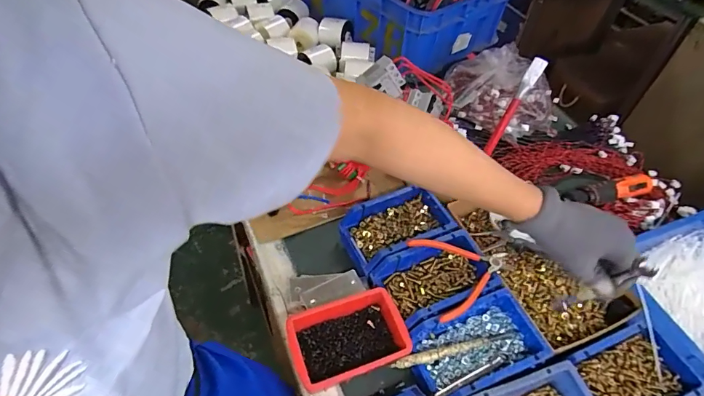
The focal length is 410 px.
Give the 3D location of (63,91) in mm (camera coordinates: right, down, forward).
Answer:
(-107, -40, 151)

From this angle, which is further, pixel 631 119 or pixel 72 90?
pixel 631 119

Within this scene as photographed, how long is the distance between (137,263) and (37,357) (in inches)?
1.92

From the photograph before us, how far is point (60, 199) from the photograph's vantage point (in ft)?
0.50

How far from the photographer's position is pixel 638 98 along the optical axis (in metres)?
1.58

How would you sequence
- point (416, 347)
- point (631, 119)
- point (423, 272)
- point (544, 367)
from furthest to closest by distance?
point (631, 119) → point (423, 272) → point (416, 347) → point (544, 367)

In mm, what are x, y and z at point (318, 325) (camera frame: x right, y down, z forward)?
(-46, 177, 567)

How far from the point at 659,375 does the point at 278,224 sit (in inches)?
22.84

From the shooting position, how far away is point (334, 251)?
661 mm

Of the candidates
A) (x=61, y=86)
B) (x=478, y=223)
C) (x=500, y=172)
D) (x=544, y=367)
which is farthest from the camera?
(x=478, y=223)

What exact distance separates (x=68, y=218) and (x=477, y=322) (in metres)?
0.53

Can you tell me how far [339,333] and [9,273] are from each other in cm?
46.5

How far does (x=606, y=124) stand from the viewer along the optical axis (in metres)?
0.91

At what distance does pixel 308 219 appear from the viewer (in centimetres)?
70.2

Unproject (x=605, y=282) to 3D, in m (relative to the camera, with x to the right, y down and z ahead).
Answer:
(0.269, 0.089, 0.431)

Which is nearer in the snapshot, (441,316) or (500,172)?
(500,172)

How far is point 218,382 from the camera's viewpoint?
0.40 m

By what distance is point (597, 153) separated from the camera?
2.678ft

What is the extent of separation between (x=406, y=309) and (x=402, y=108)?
31.5 cm

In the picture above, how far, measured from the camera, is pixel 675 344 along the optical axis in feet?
1.75

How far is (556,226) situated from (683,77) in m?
1.39

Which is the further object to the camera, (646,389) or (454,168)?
(646,389)

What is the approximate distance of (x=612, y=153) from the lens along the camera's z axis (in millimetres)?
836
